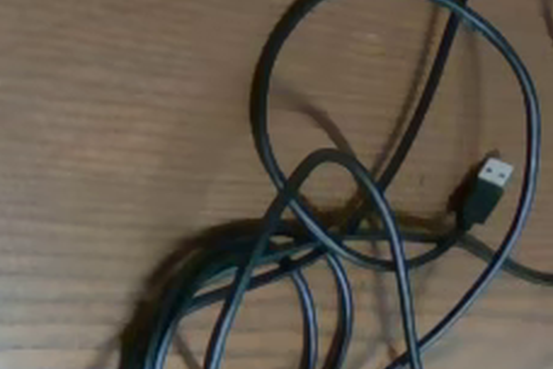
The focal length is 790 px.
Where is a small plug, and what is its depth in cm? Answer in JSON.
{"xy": [479, 192], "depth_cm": 33.4}
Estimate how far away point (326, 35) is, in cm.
28.7
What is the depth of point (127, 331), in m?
0.278
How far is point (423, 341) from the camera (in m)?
0.350
